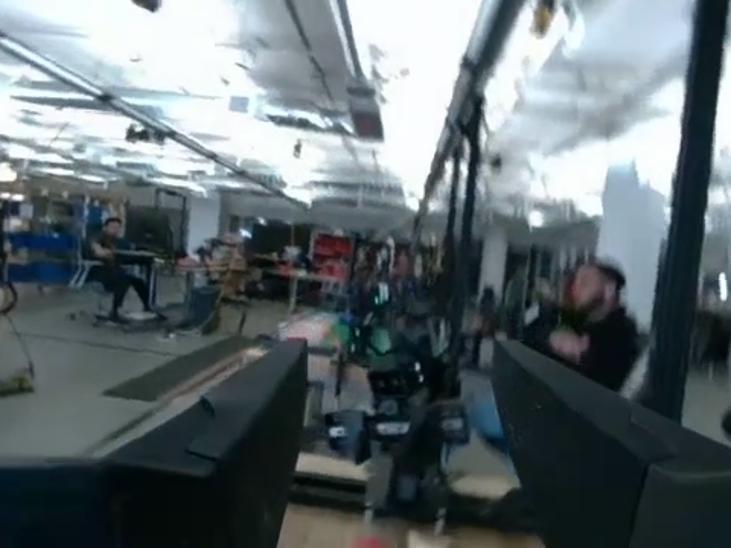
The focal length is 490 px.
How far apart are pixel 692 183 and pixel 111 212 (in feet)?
18.29

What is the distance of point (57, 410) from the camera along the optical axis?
3.33 m

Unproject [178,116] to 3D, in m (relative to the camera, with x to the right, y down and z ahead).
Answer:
(-1.946, -1.644, 5.136)

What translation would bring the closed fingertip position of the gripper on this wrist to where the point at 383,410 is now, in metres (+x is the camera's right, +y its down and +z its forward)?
(0.013, 0.155, 0.523)

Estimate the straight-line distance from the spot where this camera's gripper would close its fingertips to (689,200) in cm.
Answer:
73.6

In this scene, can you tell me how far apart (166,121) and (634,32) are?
4375mm

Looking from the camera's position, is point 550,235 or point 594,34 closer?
point 594,34

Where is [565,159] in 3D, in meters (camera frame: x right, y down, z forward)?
(1.781, -1.022, 4.388)

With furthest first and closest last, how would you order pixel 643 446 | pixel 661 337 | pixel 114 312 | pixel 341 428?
pixel 114 312 > pixel 661 337 > pixel 341 428 > pixel 643 446

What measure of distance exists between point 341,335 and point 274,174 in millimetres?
3585

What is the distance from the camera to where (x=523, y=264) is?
446.2cm

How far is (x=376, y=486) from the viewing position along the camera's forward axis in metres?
0.79

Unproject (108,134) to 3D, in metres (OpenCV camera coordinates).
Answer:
(-2.736, -1.485, 5.233)

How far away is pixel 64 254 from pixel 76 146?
46.47 inches

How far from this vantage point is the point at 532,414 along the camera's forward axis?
0.09 meters

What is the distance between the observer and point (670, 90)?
11.616 feet

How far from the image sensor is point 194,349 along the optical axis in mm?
5090

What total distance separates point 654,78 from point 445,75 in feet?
4.77

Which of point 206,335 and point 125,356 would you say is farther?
point 206,335

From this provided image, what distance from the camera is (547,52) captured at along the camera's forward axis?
340.5 centimetres

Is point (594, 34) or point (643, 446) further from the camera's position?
point (594, 34)

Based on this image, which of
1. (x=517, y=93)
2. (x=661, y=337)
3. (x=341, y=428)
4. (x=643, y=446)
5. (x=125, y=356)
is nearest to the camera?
(x=643, y=446)

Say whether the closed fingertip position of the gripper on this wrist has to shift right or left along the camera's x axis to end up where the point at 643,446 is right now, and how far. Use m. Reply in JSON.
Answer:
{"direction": "right", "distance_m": 0.026}

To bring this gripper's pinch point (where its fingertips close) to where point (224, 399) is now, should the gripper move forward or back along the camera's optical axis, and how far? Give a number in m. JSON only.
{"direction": "back", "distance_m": 0.034}

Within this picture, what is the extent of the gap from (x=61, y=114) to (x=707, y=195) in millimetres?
5996

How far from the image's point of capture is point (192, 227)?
5481 mm

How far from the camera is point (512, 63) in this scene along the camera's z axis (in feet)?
11.73
